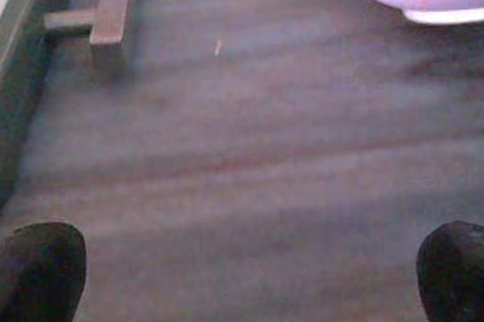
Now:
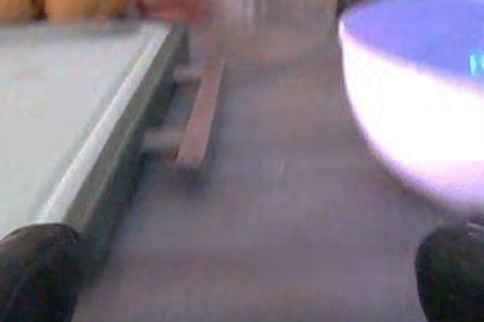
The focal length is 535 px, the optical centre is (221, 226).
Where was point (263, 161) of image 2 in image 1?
[198, 35]
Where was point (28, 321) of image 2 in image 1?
on the gripper
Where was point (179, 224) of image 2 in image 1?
[102, 123]
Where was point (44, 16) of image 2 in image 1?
out of view
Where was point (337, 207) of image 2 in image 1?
[292, 84]
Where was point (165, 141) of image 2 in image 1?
[73, 19]
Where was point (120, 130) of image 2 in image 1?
[12, 9]
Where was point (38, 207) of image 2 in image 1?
out of view
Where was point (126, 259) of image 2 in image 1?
[40, 175]
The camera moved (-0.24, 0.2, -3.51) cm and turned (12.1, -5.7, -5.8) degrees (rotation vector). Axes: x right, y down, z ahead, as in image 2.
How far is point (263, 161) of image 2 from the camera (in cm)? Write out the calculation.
Match in image 1: (198, 35)
Lens distortion: small
Without the rotation = (198, 35) rotated by (-12.1, 5.7, 5.8) degrees = (264, 156)
Parallax in y = 156 - 161 = -5 px, too small to triangulate
Estimated depth ≈ 24.3 cm
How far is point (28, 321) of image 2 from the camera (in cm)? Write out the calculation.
Match in image 1: it moves with the camera, so can't triangulate
Estimated depth ≈ 7.3 cm
